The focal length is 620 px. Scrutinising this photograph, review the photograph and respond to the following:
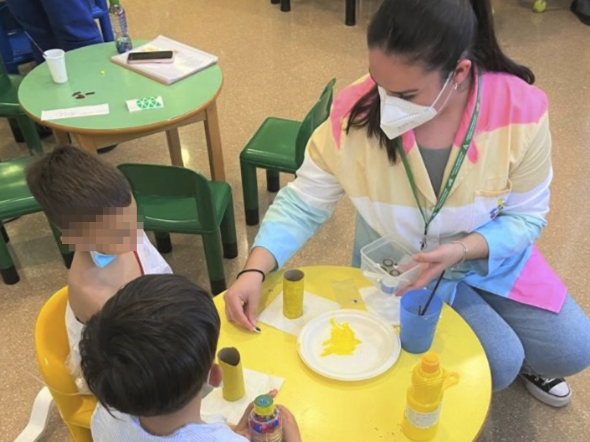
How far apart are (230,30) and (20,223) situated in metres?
2.20

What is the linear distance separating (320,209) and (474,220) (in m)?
0.37

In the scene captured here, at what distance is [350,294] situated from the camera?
142cm

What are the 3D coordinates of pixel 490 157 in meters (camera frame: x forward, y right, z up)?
(1.38, 0.43, 0.14)

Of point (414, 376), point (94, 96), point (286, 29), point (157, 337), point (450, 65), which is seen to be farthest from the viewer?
point (286, 29)

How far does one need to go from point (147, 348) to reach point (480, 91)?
0.95 metres

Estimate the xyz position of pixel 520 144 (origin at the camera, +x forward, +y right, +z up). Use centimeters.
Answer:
(138, 50, 17)

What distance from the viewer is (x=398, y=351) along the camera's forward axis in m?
1.25

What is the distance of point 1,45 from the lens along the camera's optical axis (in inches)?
124

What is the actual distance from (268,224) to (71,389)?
0.56 metres

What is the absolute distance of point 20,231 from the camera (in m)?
2.67

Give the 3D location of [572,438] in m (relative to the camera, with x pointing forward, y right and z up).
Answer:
(1.82, 0.81, -0.63)

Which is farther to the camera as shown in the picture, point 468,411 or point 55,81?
point 55,81

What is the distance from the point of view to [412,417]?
108 cm

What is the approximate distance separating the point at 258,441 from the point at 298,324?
0.34 m

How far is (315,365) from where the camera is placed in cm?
123

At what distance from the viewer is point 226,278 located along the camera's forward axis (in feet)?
7.93

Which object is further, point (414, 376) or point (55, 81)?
point (55, 81)

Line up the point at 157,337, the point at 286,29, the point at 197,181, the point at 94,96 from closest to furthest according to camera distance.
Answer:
the point at 157,337
the point at 197,181
the point at 94,96
the point at 286,29

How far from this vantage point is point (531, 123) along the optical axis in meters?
1.38

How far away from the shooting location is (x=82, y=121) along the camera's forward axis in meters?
2.15

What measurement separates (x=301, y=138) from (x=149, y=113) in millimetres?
542

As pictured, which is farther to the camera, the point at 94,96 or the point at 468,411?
the point at 94,96
